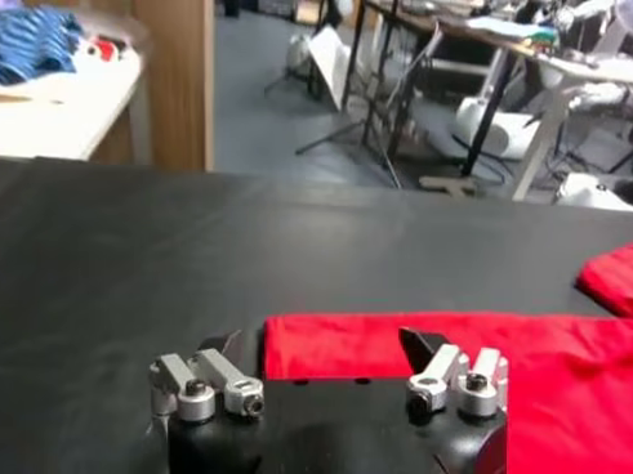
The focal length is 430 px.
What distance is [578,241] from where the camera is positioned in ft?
1.586

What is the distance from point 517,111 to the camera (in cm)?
281.3

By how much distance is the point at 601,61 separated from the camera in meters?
1.455

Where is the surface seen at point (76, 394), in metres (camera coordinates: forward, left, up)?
(0.244, 0.141, -0.093)

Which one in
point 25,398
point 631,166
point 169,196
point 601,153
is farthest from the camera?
point 601,153

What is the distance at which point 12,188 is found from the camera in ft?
1.280

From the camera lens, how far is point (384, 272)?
1.260ft

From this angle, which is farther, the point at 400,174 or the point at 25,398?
the point at 400,174

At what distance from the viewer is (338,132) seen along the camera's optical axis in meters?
2.645

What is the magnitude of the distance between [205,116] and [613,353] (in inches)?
30.48

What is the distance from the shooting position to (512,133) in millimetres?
2628

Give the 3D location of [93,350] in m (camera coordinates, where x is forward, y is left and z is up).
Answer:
(0.269, 0.145, -0.074)

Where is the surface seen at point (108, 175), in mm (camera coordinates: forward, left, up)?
(434, 216, 64)

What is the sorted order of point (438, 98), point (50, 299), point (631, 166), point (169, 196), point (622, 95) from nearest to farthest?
point (50, 299) → point (169, 196) → point (622, 95) → point (631, 166) → point (438, 98)

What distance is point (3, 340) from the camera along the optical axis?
263 mm

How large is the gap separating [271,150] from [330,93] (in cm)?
83.9

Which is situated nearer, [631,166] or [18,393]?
[18,393]

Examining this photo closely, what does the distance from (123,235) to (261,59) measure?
154.14 inches

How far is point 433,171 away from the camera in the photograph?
249.5cm

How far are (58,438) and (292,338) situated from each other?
0.487 ft

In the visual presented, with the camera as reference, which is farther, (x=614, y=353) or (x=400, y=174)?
(x=400, y=174)

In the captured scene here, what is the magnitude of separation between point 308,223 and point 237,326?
15.1cm

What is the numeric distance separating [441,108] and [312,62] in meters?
1.124
